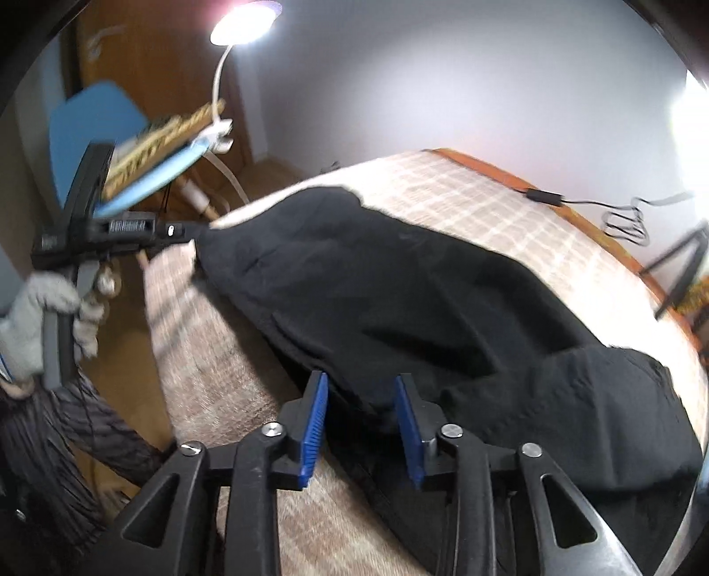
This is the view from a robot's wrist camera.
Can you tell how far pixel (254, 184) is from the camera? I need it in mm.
1204
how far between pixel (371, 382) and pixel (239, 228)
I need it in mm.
203
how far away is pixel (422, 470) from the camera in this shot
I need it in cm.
6.2
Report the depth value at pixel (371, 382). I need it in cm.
16.3
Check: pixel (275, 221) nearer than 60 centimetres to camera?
Yes.
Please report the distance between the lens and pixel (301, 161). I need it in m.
1.089
